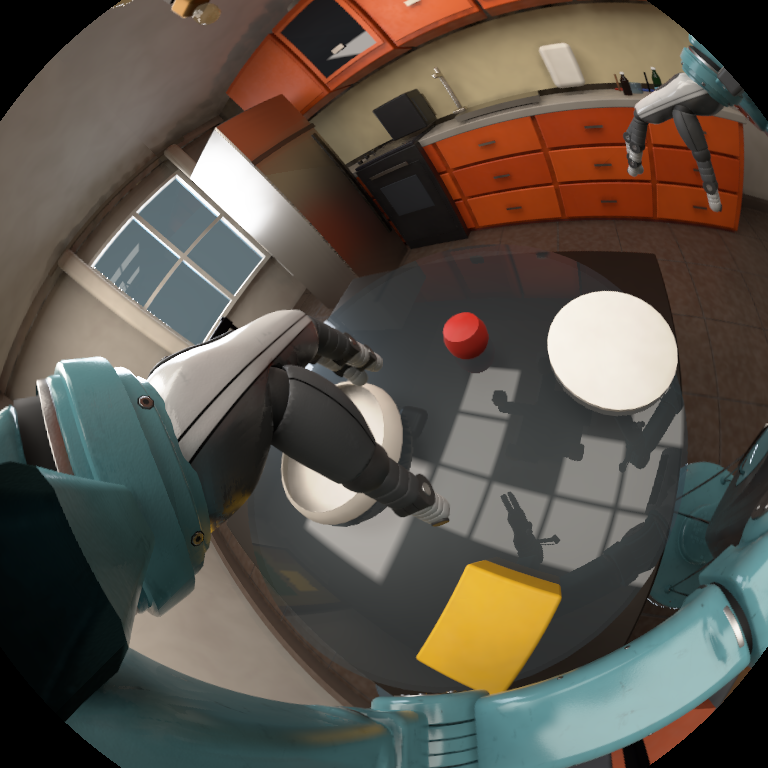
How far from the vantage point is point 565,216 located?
1.488 meters

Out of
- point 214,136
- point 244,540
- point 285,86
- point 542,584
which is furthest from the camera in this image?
point 285,86

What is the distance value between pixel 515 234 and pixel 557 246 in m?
0.388

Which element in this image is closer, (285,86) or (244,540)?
(244,540)

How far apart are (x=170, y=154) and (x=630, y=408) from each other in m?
3.718

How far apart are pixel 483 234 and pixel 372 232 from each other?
91.0 centimetres

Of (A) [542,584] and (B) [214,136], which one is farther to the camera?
(B) [214,136]

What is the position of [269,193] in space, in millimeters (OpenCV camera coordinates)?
(-761, -1267, 1456)

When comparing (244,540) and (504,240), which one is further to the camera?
(504,240)

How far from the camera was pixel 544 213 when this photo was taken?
60.90 inches

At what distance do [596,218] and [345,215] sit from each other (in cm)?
188.6

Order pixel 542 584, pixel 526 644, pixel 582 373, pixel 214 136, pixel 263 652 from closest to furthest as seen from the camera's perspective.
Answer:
pixel 526 644 < pixel 542 584 < pixel 582 373 < pixel 263 652 < pixel 214 136

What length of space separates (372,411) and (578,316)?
1.564ft

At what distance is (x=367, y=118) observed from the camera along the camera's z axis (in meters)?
1.659

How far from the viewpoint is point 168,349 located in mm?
2081

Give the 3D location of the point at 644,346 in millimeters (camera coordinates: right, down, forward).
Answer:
(442, -64, 327)

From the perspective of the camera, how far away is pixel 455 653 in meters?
0.221

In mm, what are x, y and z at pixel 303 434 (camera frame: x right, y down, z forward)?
(-25, 16, 83)

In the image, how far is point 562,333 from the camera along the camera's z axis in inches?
17.24

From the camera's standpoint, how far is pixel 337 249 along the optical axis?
1846 millimetres

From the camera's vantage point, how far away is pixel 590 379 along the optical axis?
0.371 metres

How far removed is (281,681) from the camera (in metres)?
0.751

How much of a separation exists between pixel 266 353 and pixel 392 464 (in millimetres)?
65
